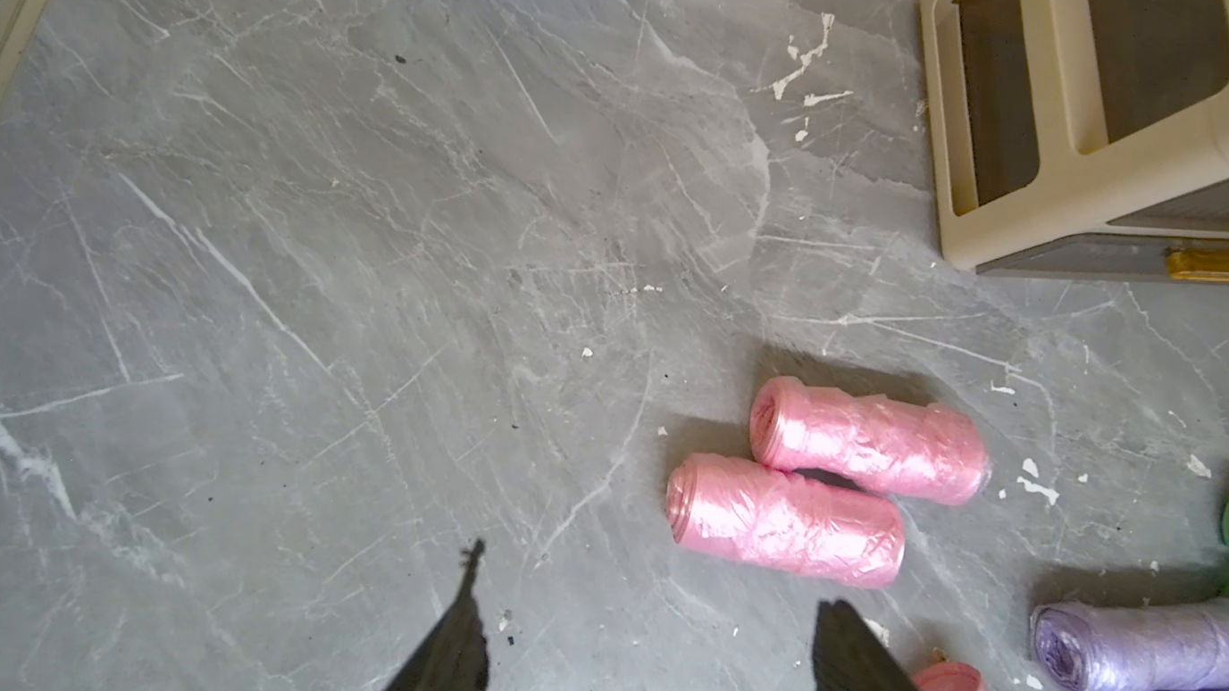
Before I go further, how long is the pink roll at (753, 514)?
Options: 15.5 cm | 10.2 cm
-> 10.2 cm
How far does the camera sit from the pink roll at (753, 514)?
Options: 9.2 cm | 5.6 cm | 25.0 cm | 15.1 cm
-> 25.0 cm
